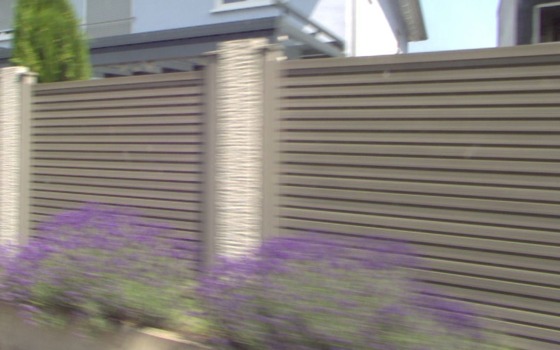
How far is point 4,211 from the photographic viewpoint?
4.16 meters

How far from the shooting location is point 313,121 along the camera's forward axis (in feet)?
10.4

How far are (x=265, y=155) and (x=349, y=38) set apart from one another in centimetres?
575

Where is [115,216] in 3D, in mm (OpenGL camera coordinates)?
(-1089, -266, -3181)

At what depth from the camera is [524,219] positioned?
2.74m

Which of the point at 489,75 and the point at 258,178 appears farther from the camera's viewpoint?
the point at 258,178

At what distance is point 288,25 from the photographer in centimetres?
526

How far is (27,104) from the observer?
406cm

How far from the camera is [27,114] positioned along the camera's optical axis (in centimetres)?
406

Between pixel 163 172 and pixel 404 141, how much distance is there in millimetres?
1680

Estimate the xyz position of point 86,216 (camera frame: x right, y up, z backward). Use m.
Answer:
(-1.29, -0.27, -3.20)

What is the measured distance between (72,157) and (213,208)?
1.40 m

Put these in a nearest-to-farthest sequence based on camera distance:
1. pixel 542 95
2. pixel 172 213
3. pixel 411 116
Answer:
pixel 542 95, pixel 411 116, pixel 172 213

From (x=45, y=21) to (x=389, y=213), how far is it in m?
3.50

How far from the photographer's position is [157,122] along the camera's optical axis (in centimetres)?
356

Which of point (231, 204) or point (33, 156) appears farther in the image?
point (33, 156)

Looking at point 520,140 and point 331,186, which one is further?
point 331,186

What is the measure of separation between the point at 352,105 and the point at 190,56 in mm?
2781

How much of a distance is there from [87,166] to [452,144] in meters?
2.65

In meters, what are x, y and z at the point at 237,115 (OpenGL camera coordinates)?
(-0.28, 0.38, -3.28)

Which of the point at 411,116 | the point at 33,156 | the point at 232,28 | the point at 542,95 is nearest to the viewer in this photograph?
the point at 542,95

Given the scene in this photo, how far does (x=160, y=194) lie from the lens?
3.57 meters

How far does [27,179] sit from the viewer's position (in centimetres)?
408
